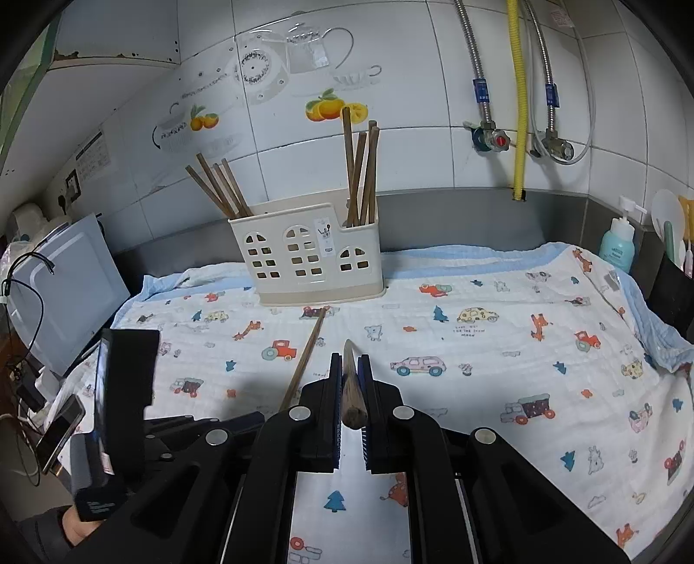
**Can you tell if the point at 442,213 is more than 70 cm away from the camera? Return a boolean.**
false

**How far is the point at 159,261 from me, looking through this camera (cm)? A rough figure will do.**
51 cm

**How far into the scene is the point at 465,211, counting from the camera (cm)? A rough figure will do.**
41 cm

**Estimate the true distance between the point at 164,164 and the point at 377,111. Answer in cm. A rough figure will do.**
43 cm

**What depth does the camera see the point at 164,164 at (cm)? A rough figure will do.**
41 cm

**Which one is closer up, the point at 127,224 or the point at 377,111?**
the point at 377,111

